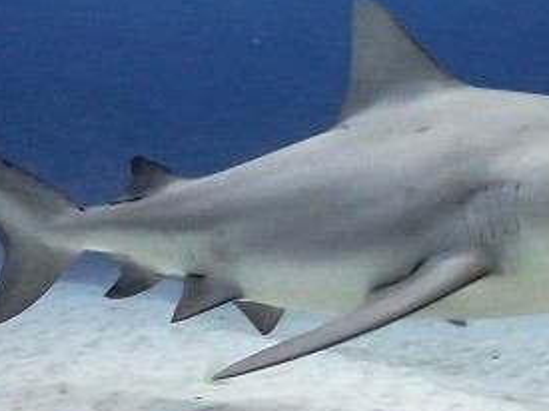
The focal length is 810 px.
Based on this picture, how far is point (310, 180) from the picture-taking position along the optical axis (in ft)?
12.5

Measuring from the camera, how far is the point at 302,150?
4.04 m

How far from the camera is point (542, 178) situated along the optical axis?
285cm

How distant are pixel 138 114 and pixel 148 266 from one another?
2368 inches

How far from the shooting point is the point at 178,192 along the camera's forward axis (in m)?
4.40

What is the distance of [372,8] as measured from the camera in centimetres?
408

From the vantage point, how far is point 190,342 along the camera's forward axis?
7924 millimetres

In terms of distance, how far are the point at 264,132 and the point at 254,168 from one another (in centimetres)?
5239

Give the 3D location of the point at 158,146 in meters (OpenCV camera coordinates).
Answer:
(-7.11, -3.82, 53.32)

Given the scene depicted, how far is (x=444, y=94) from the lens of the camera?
148 inches

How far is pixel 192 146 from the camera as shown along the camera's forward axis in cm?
5480

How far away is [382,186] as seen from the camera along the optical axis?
11.4 ft

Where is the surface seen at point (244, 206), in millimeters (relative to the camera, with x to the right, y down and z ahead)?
(-130, 0, 4001)

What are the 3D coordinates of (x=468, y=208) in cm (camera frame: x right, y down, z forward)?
(76, 1, 310)
